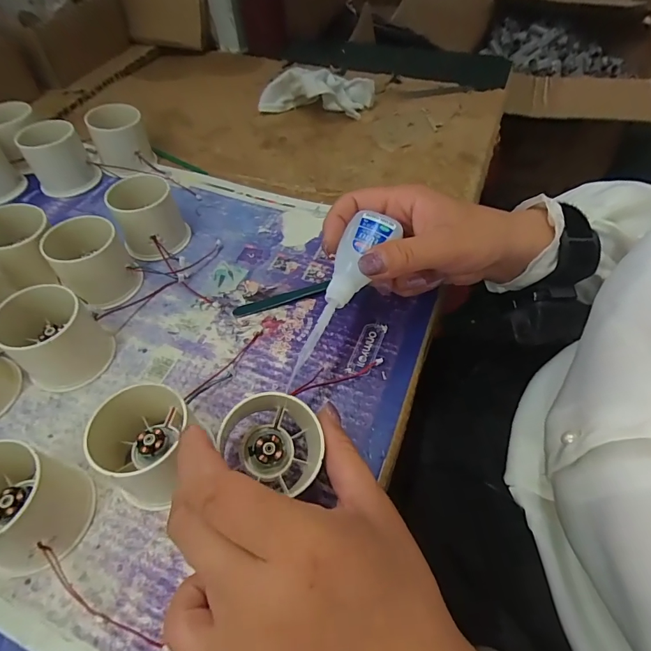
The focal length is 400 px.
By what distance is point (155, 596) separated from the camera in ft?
0.662

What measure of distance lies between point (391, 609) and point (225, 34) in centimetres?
81.1

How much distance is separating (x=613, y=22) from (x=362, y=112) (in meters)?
1.547

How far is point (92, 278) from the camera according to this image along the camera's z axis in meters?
0.304

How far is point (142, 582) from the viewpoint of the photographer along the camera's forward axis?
20.5 cm

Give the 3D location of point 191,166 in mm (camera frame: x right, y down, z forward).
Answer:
(-142, -168, 425)

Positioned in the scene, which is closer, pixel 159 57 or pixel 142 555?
pixel 142 555

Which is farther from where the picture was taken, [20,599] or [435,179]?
[435,179]

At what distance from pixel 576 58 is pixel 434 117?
136.7 cm

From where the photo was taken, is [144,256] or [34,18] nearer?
[144,256]

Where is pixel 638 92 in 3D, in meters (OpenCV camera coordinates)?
(0.754, -0.560, 0.969)

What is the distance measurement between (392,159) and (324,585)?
40.8 centimetres

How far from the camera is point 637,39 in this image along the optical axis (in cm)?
138.3

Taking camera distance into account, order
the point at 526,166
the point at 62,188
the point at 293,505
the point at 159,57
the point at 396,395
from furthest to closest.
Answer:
the point at 526,166 > the point at 159,57 > the point at 62,188 > the point at 396,395 > the point at 293,505

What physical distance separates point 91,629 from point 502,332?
34.1 cm

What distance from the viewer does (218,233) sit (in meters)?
0.364

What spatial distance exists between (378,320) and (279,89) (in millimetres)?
347

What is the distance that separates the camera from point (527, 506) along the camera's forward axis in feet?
0.850

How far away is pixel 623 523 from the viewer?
0.168m

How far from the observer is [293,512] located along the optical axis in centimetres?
15.0

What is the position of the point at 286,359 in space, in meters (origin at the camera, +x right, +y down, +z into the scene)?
(-0.027, 0.024, 0.283)

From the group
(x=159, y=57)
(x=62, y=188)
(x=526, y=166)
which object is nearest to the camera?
(x=62, y=188)

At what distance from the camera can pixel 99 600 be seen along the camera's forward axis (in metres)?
0.201
